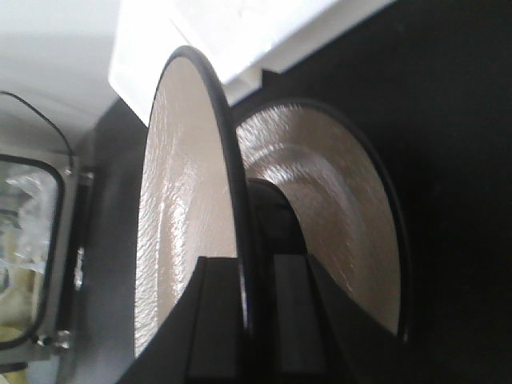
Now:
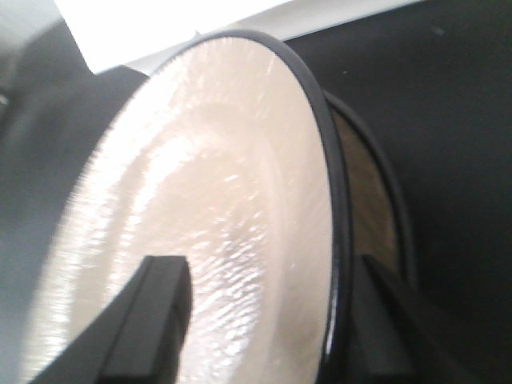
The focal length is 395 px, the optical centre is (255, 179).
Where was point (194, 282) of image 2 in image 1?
hidden
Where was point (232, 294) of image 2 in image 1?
hidden
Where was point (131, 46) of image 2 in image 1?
hidden
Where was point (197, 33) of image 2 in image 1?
[221, 82]
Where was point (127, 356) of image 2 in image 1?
on the gripper
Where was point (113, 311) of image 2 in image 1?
on the gripper
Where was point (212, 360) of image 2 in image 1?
hidden
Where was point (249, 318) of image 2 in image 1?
hidden
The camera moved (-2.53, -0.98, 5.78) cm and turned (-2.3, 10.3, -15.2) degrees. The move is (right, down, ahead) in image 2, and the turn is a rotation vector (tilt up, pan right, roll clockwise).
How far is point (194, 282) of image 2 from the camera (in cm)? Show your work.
Match in image 1: hidden, so can't triangulate
Estimated depth: about 17.8 cm
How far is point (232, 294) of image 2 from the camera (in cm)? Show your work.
Match in image 1: hidden, so can't triangulate
Estimated depth: about 15.8 cm
